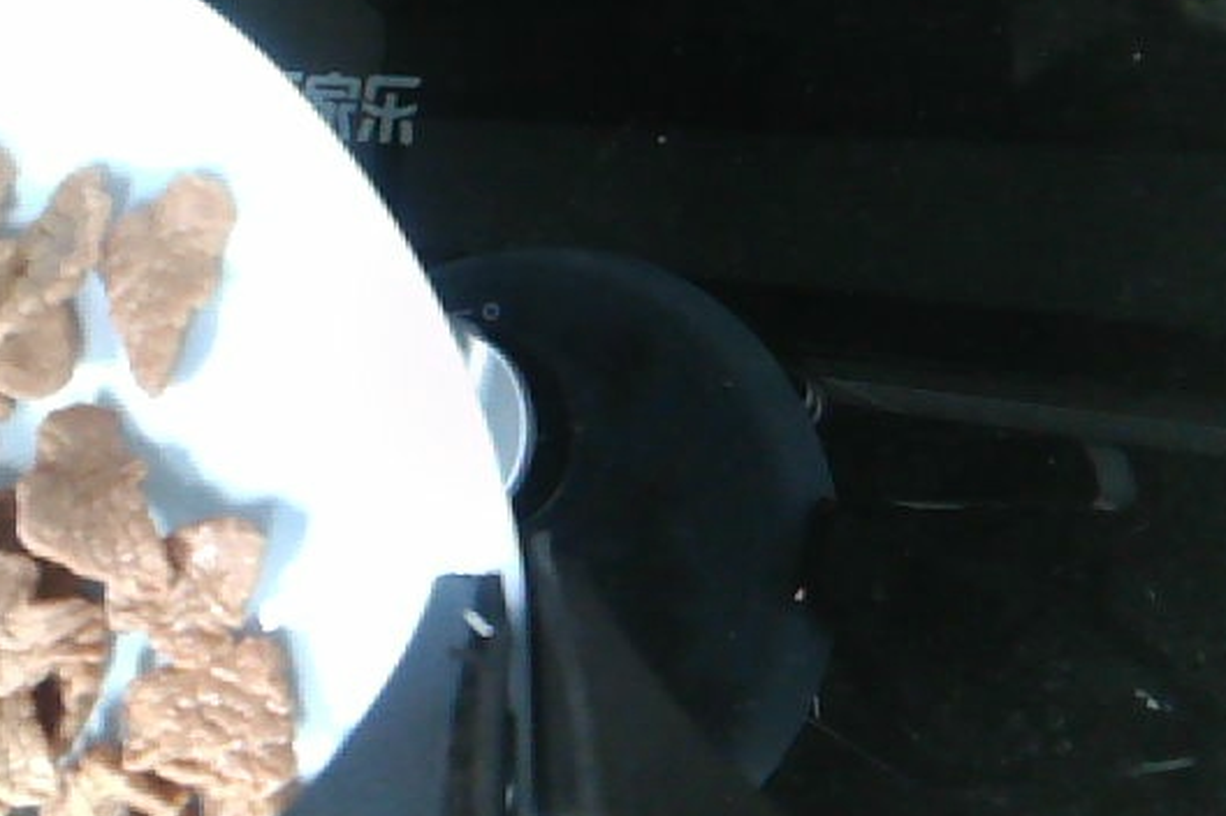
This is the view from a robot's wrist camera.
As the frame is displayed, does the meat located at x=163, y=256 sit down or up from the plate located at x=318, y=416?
Up.
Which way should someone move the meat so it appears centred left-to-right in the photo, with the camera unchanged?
Right.
